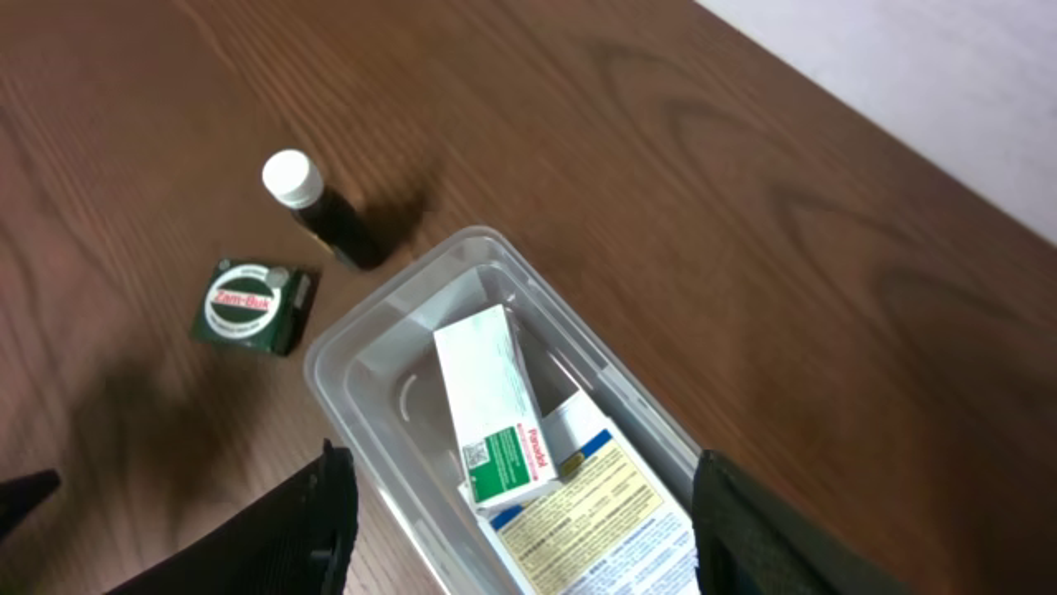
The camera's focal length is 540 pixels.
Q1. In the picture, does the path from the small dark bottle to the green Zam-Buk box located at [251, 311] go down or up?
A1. down

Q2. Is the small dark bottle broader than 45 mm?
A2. nope

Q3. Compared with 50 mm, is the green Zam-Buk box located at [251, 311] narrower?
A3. nope

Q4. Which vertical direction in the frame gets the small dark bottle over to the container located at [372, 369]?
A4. down

